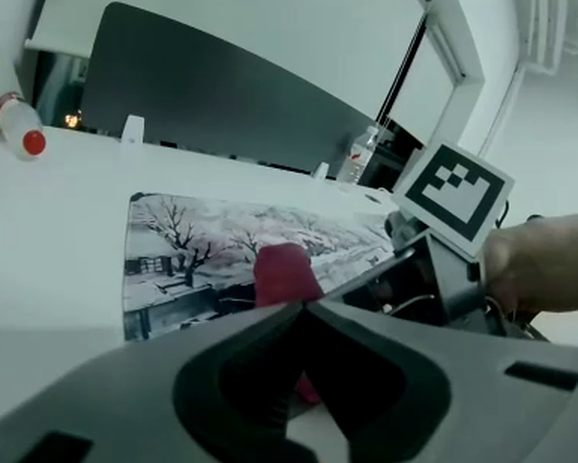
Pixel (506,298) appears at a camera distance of 117 millimeters.
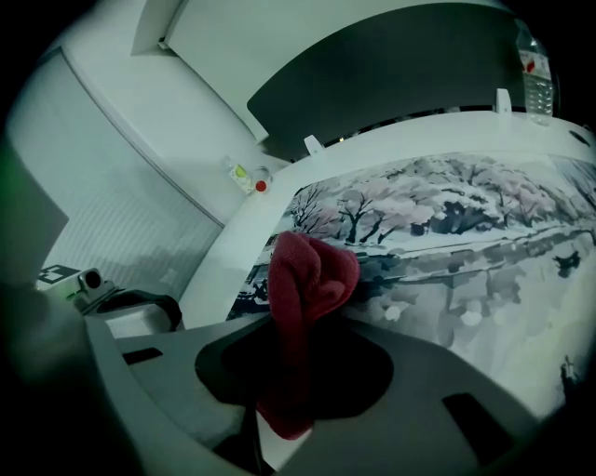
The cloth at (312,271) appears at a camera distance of 92 millimeters.
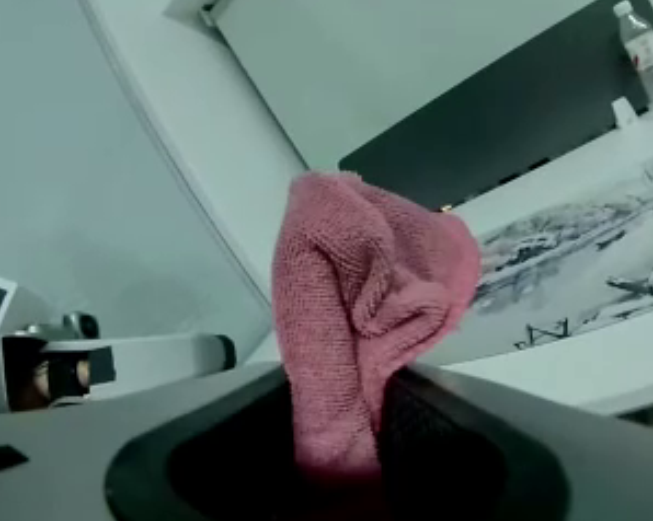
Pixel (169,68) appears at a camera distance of 814 millimeters.
